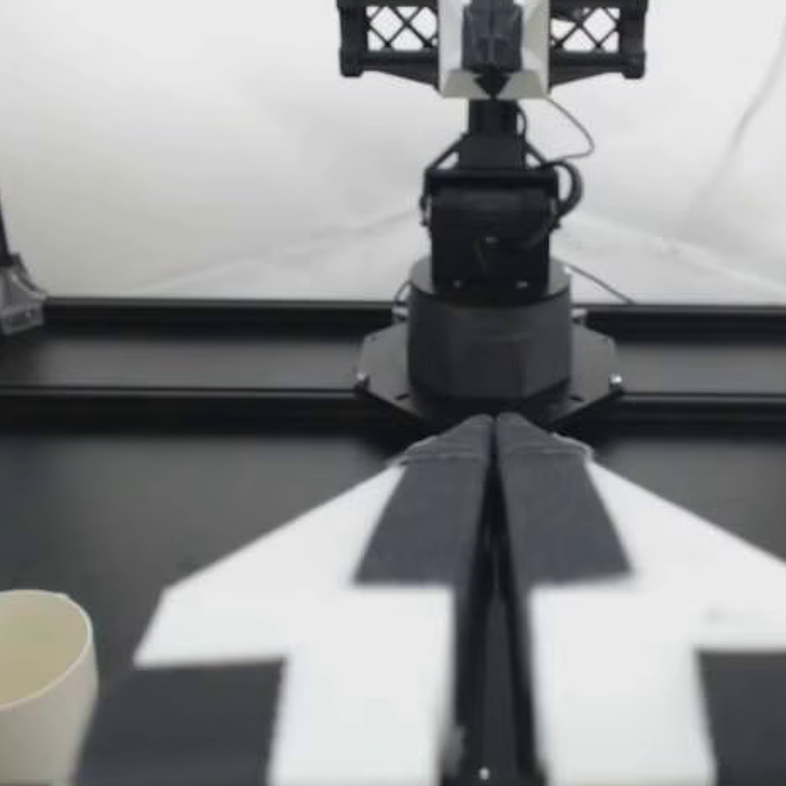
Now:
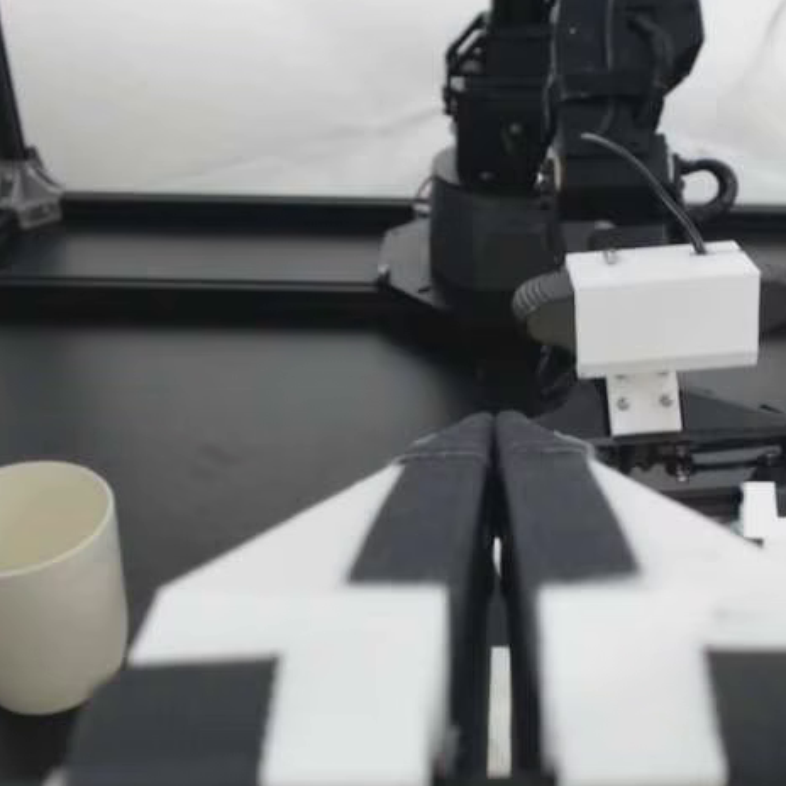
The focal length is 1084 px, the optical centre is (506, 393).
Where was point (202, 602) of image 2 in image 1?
on the gripper
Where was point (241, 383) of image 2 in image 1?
[219, 494]
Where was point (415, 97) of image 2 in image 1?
[396, 199]
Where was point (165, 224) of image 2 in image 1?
[145, 329]
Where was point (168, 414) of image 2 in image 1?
[146, 527]
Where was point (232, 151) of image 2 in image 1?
[213, 254]
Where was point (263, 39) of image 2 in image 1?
[244, 147]
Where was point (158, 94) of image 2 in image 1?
[140, 200]
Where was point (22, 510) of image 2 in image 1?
out of view
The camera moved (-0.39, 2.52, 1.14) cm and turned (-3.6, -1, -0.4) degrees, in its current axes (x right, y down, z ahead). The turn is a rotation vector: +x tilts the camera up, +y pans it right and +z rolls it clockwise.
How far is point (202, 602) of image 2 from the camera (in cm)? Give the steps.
Same point in image 1: it moves with the camera, so can't triangulate
Depth ≈ 6.7 cm
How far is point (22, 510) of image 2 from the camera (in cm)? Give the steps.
Same point in image 1: out of view, so can't triangulate
Depth ≈ 46.5 cm
